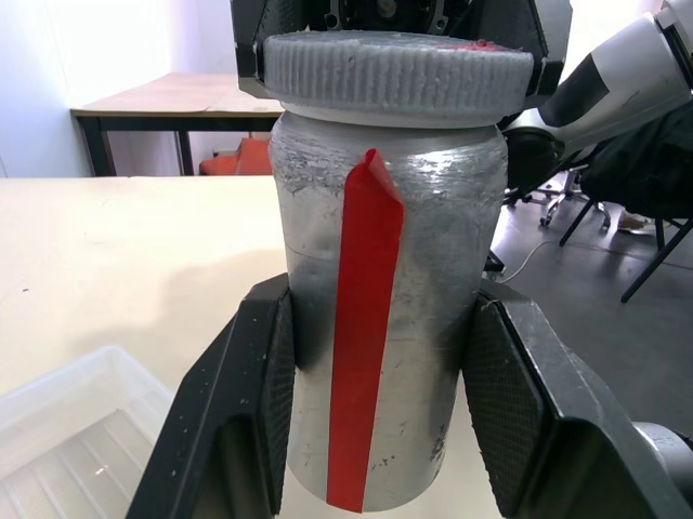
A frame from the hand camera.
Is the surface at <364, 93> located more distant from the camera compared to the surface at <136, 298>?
no
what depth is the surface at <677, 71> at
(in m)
0.270
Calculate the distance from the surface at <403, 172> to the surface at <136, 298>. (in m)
0.414
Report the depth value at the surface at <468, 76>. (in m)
0.061
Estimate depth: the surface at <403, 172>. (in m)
0.065
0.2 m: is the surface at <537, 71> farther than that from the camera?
no
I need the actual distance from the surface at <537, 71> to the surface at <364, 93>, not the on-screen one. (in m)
0.030
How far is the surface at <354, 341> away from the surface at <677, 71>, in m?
0.316
